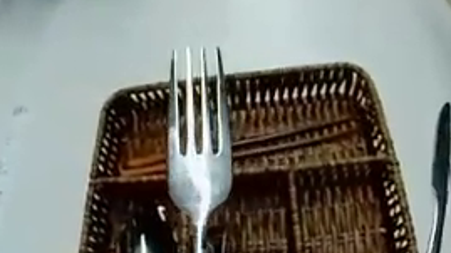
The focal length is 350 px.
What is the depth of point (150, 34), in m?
0.462
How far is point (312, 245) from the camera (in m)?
0.262
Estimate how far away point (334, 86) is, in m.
0.318
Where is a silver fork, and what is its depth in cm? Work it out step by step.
Pixel: (198, 168)
Edges: (170, 189), (230, 189)
Span in the image = 230 − 170 = 60 px
Real span ≈ 2.3 cm
Depth = focal length × real span ÷ span in the image = 350 × 2.3 ÷ 60 = 13.4 cm
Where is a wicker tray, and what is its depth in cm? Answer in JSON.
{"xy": [314, 218], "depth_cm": 27.4}
